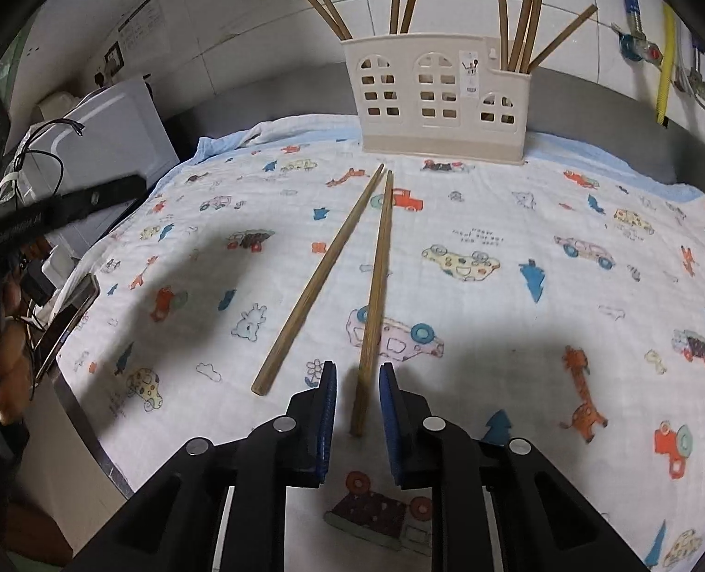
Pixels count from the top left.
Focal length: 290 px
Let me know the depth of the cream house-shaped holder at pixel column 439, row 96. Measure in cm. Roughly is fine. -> 23 centimetres.
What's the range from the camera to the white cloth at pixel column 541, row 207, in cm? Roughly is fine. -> 20 centimetres.
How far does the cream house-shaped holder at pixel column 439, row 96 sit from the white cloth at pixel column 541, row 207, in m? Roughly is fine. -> 0.15 metres.
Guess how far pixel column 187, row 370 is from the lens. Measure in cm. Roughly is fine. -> 16 centimetres.
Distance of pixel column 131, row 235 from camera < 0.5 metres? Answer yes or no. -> Yes.
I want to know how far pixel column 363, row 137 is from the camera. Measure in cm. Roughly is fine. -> 31 centimetres.
